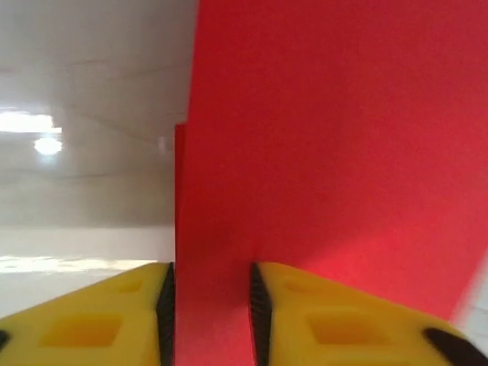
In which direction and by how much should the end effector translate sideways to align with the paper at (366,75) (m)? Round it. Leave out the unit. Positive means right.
0.03
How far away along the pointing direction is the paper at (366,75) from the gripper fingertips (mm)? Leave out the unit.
8
